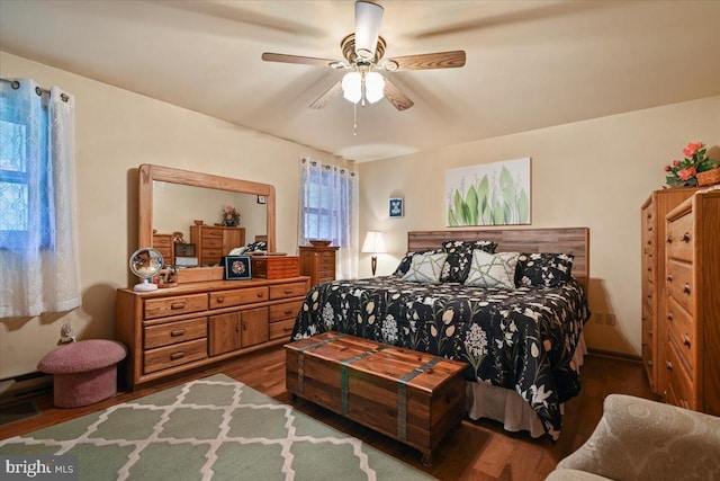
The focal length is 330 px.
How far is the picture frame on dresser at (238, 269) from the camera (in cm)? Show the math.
Edge pixels: (222, 264), (251, 264)
True size ≈ 30.6 cm
Apparent size = 251 − 222 = 29 px
Distance from the camera = focal length × true size / apparent size = 330 × 30.6 / 29 = 348.2 cm
